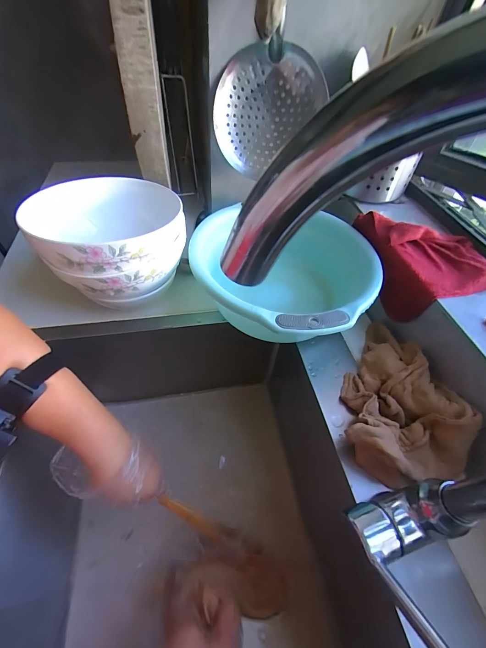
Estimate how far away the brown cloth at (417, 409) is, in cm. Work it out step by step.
Edges: (381, 323), (381, 483)
Actual span ~ 19.0 cm
Span in the image = 483 - 323 = 160 px
Focal length ~ 290 px
Distance = focal length * actual span / span in the image = 290 * 19.0 / 160 = 34.4 cm
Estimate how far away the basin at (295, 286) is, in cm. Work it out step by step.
Edges: (190, 270), (382, 270)
Actual span ~ 28.2 cm
Span in the image = 382 - 190 = 192 px
Distance = focal length * actual span / span in the image = 290 * 28.2 / 192 = 42.6 cm
